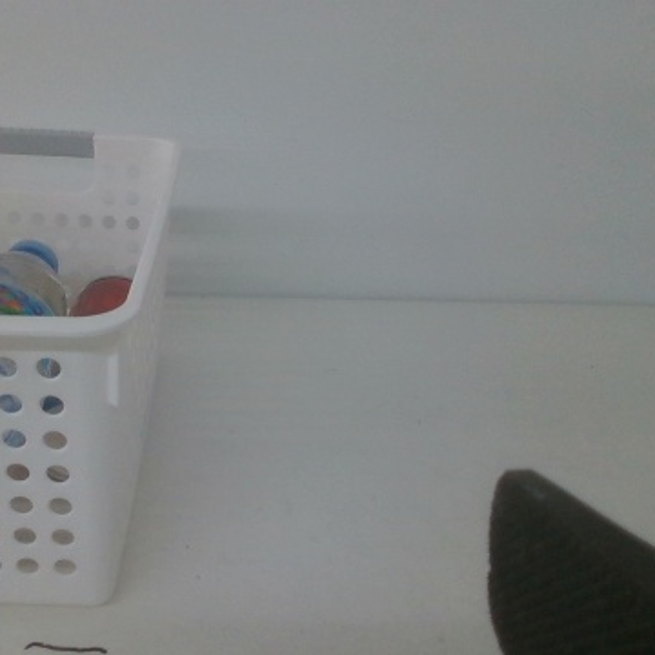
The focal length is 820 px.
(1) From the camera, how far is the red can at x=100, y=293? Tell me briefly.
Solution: Maybe 20.2 inches.
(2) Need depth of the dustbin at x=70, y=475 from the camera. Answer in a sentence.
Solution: Its depth is about 12.3 inches.
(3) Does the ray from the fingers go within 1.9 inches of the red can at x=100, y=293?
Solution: No.
